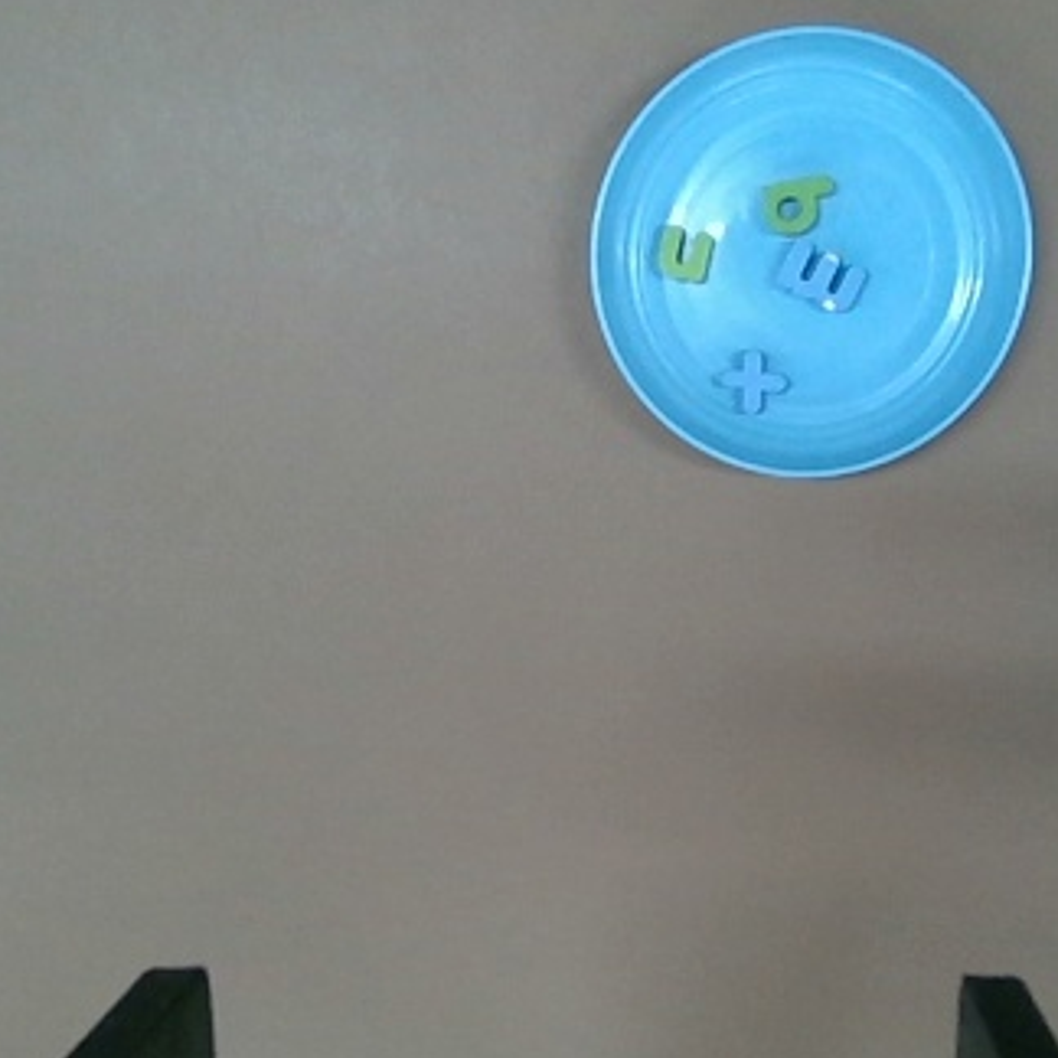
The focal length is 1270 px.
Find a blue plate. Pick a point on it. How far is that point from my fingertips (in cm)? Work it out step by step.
Where the fingertips would meet: pixel (584, 1047), depth ≈ 16.4 cm
Blue plate: pixel (817, 204), depth ≈ 58.8 cm
Ahead = object depth - fingertip depth = 58.8 - 16.4 = 42.4 cm
Right of the fingertips ≈ 8.2 cm
Down from the fingertips ≈ -23.2 cm
Straight-line distance = √(ahead² + right² + down²) = √(42.4² + 8.2² + (-23.2)²) = 49.0 cm
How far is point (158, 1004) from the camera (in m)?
0.14
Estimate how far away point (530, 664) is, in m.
0.64
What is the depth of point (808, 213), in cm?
58.9
